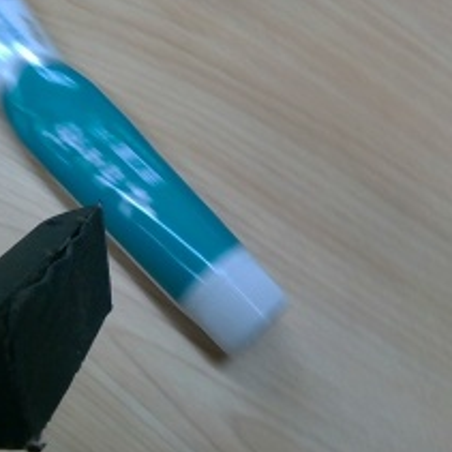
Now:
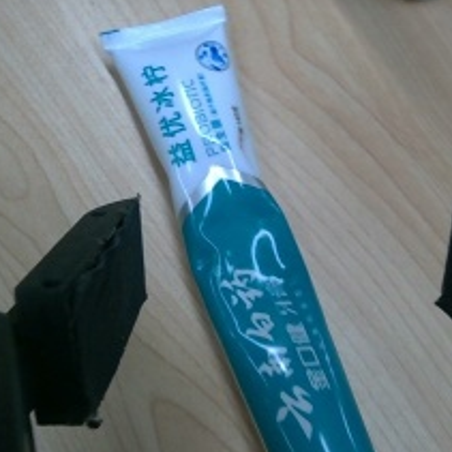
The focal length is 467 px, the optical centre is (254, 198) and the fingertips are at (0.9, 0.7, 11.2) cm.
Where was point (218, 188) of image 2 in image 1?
[24, 72]
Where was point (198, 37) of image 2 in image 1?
out of view
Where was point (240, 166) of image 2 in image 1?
[40, 52]
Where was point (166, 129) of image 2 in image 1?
out of view
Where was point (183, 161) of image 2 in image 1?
out of view
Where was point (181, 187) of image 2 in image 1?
out of view
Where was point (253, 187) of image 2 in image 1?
[56, 63]
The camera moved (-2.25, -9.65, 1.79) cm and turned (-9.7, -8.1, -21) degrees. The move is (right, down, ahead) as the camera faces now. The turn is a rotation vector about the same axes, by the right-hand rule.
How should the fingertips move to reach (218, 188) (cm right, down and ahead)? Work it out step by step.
Match in image 1: (24, 72)
Lens distortion: small
With the camera's turn undone = (24, 72) rotated by (9.7, 8.1, 21) degrees = (161, -73)
Shift in y = -73 - 188 = -261 px
Pixels from centre = -73 - 198 = -271 px
Depth = (focal length * move down - pixels from centre * move ahead) / shift = (467 * (-9.65) - (-271) * 1.79) / (-261) = (-4506.55 - (-485.09)) / (-261) = -4021.46 / (-261) = 15.4 cm
Right of the camera = (x - centre x) * depth / focal length = (218 - 254) * 15.4 / 467 = -1.2 cm
Down from the camera = (y - centre y) * depth / focal length = (188 - 198) * 15.4 / 467 = -0.3 cm
From the fingertips = (right, down, depth) - fingertips = (-1.2, -0.3, 15.4) - (0.9, 0.7, 11.2) = (-2.1, -1.0, 4.2) cm
Between the fingers? no
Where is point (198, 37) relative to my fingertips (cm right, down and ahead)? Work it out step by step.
Match in image 1: out of view, so can't triangulate
Depth ≈ 16.9 cm
Right of the camera = (x - centre x) * depth / focal length = (198 - 254) * 16.9 / 467 = -2.0 cm
Down from the camera = (y - centre y) * depth / focal length = (37 - 198) * 16.9 / 467 = -5.8 cm
From the fingertips = (right, down, depth) - fingertips = (-2.0, -5.8, 16.9) - (0.9, 0.7, 11.2) = (-2.9, -6.5, 5.7) cm
Between the fingers? no
